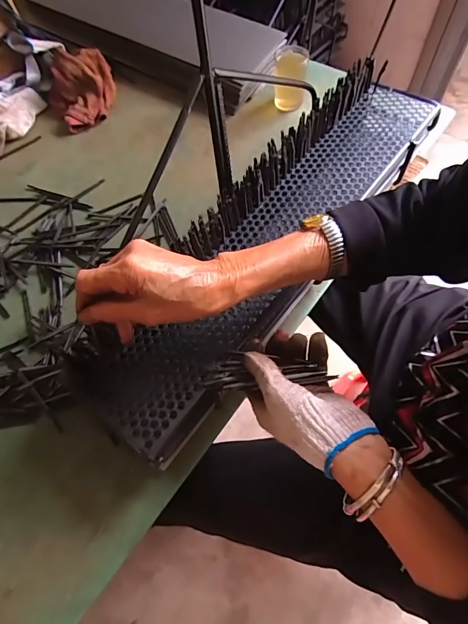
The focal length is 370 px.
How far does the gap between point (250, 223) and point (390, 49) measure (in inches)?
56.86

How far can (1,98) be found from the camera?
709 mm

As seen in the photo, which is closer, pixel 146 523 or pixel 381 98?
pixel 146 523

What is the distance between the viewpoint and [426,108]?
51.7 cm

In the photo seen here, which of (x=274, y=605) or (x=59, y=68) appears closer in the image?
(x=59, y=68)

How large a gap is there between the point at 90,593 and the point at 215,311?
0.326 metres

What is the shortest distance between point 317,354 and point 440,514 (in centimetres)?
15.9

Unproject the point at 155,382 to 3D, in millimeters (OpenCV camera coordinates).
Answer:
(-83, 75, 388)

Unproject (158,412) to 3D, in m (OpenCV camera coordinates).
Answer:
(-0.076, 0.101, 0.370)

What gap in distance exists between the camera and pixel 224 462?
51.9cm

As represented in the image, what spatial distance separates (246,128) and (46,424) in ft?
1.893

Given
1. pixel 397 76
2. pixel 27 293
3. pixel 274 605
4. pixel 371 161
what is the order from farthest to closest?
pixel 397 76, pixel 274 605, pixel 27 293, pixel 371 161

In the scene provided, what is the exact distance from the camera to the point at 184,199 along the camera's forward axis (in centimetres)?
60.8

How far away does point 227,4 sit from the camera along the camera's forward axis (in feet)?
3.616

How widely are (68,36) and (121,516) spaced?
41.06 inches

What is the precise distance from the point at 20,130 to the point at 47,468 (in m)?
0.623

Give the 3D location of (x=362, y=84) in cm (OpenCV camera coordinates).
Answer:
(18.2, -32.3, 51.8)

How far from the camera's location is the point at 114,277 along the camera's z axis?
28.8 centimetres

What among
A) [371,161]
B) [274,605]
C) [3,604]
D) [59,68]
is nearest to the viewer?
[3,604]

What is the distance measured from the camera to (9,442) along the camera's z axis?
17.41 inches

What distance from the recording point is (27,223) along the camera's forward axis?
0.601 metres

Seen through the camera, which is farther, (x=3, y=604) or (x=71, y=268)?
(x=71, y=268)

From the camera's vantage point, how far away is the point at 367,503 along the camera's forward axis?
27.5 cm
